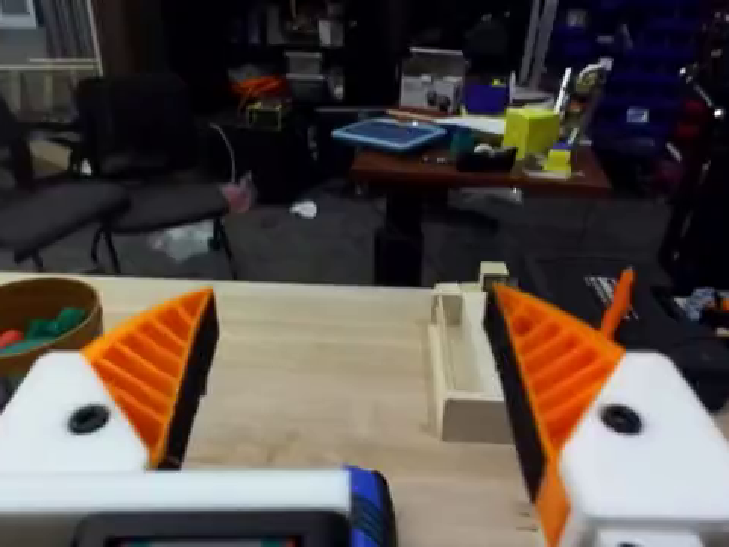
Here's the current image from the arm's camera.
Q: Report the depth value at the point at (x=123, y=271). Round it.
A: 260 centimeters
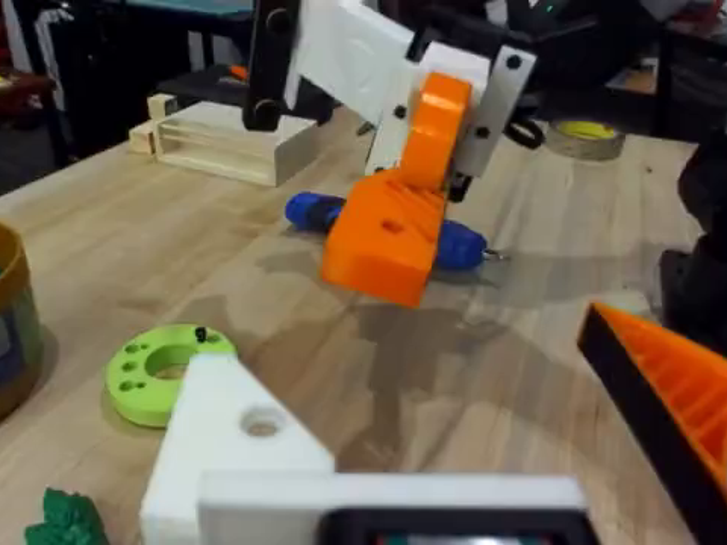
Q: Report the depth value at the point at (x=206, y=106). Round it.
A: 76 centimeters
